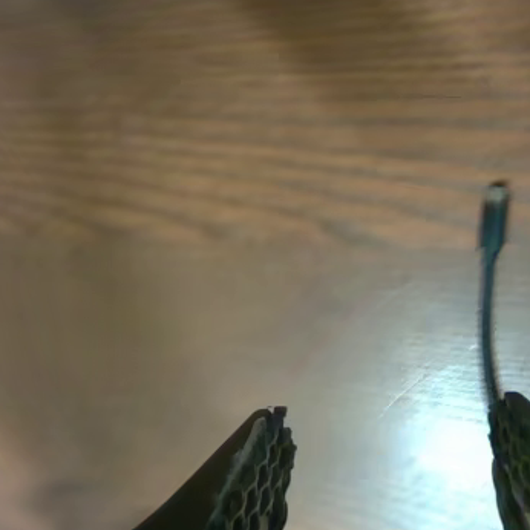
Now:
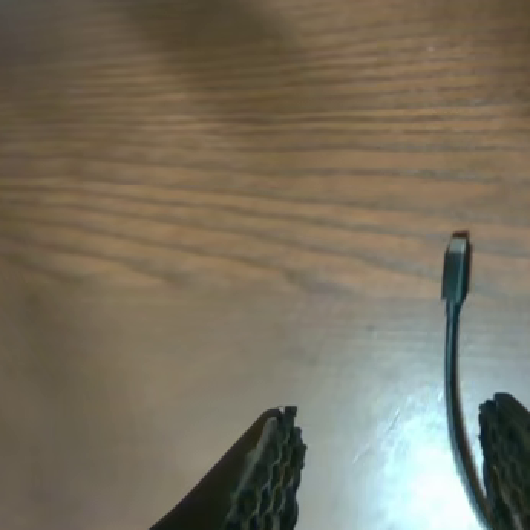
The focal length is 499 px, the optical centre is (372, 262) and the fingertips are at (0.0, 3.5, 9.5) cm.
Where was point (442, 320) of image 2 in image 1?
[477, 271]
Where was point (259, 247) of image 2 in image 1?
[295, 199]
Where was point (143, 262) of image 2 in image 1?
[180, 215]
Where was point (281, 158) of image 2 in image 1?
[322, 109]
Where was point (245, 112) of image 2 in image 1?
[289, 62]
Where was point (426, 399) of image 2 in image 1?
[459, 348]
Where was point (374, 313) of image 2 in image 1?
[409, 264]
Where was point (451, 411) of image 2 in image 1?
[483, 362]
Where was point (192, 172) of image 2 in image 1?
[233, 124]
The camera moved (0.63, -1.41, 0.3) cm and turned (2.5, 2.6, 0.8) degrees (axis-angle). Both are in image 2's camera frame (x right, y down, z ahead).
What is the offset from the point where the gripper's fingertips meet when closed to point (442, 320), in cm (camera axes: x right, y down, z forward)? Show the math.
Same point in image 1: (477, 271)
Lens distortion: small
With the camera's turn undone = (477, 271) rotated by (-2.5, -2.6, -0.8) degrees = (454, 291)
Parallax in y = 291 − 320 = -29 px
Pixels from centre = 291 − 262 = 29 px
Depth = (focal length × move down − pixels from centre × move ahead) ÷ parallax = (499 × (-1.41) − 29 × 0.3) ÷ (-29) = (-703.59 − 8.7) ÷ (-29) = -712.29 ÷ (-29) = 24.6 cm
Right of the camera = (x − centre x) × depth ÷ focal length = (442 − 372) × 24.6 ÷ 499 = 3.5 cm
Down from the camera = (y − centre y) × depth ÷ focal length = (320 − 262) × 24.6 ÷ 499 = 2.9 cm
Offset = (right, down, depth) − fingertips = (3.5, 2.9, 24.6) − (0.0, 3.5, 9.5) = (3.5, -0.6, 15.1) cm
Between the fingers? no
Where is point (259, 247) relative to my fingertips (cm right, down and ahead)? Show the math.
Same point in image 1: (295, 199)
Lens distortion: small
With the camera's turn undone = (295, 199) rotated by (-2.5, -2.6, -0.8) degrees = (271, 222)
Parallax in y = 222 − 247 = -25 px
Pixels from centre = 222 − 262 = -40 px
Depth = (focal length × move down − pixels from centre × move ahead) ÷ parallax = (499 × (-1.41) − (-40) × 0.3) ÷ (-25) = (-703.59 − (-12)) ÷ (-25) = -691.59 ÷ (-25) = 27.7 cm
Right of the camera = (x − centre x) × depth ÷ focal length = (259 − 372) × 27.7 ÷ 499 = -6.3 cm
Down from the camera = (y − centre y) × depth ÷ focal length = (247 − 262) × 27.7 ÷ 499 = -0.8 cm
Offset = (right, down, depth) − fingertips = (-6.3, -0.8, 27.7) − (0.0, 3.5, 9.5) = (-6.3, -4.3, 18.2) cm
Between the fingers? no
